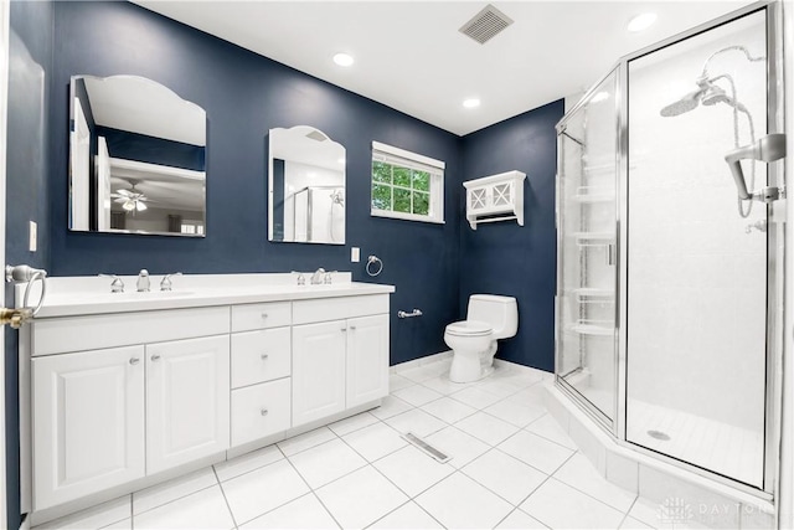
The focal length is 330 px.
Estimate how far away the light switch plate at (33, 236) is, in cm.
138.2
